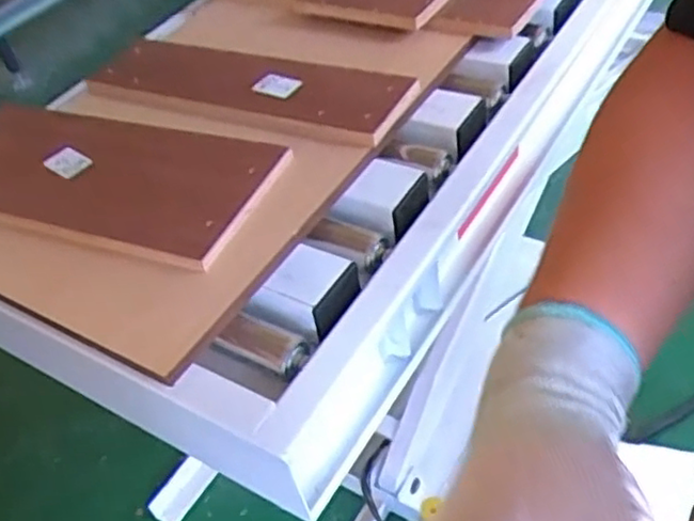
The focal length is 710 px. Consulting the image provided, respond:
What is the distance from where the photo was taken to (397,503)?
138.0 centimetres

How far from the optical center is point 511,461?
0.794 feet

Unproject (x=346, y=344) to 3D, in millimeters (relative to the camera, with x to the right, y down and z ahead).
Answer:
(-1, 84, 709)

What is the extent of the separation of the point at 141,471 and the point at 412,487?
64.5 centimetres

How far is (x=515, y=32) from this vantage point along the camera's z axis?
3.271 feet

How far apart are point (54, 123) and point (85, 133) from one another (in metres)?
0.116

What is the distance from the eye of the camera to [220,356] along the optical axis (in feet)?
2.418

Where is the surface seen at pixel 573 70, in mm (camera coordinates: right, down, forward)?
(329, -275, 1031)

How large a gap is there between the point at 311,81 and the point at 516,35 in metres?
0.297

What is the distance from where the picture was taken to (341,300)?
74.0cm

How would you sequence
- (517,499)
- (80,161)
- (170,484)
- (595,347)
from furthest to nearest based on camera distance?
(170,484), (80,161), (595,347), (517,499)

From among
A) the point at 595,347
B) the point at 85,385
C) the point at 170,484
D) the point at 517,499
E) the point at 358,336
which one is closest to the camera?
the point at 517,499

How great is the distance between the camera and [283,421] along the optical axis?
655mm

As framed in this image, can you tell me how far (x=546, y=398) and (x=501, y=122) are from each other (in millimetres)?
703

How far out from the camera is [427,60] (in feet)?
3.561

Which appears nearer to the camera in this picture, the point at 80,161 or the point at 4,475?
the point at 80,161

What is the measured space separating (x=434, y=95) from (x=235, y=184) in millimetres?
289

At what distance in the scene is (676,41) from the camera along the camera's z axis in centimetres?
32.6

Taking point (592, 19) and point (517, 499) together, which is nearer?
point (517, 499)

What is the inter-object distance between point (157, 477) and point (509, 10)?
3.990ft

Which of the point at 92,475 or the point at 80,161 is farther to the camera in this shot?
the point at 92,475

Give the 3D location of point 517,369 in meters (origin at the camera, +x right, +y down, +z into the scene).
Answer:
(0.065, 0.042, 0.272)

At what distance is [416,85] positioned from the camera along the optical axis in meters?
0.917
